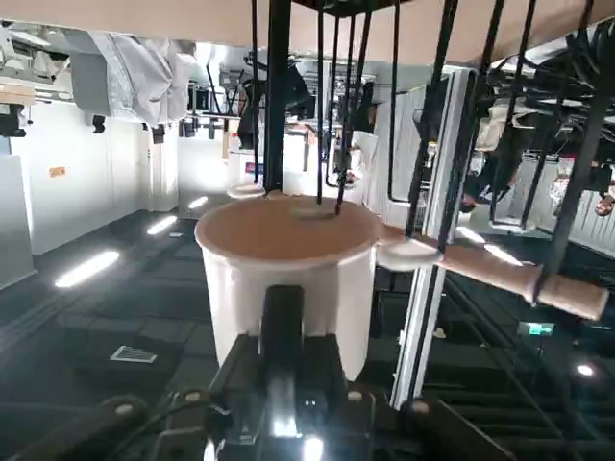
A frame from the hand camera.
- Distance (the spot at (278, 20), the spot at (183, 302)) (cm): 570.7
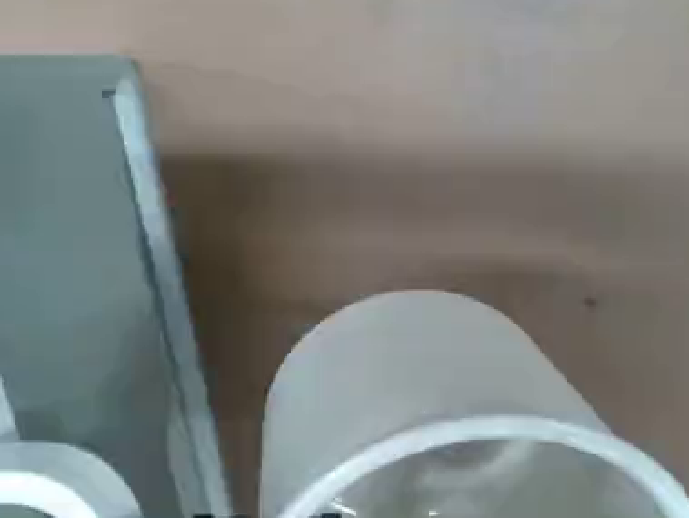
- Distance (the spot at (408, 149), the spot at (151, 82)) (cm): 13.7
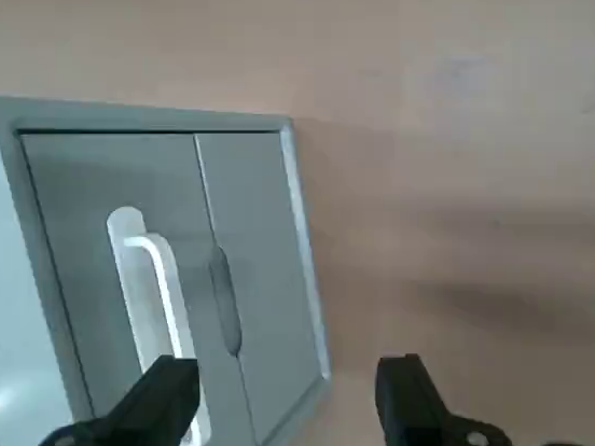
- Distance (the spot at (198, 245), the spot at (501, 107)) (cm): 31.4
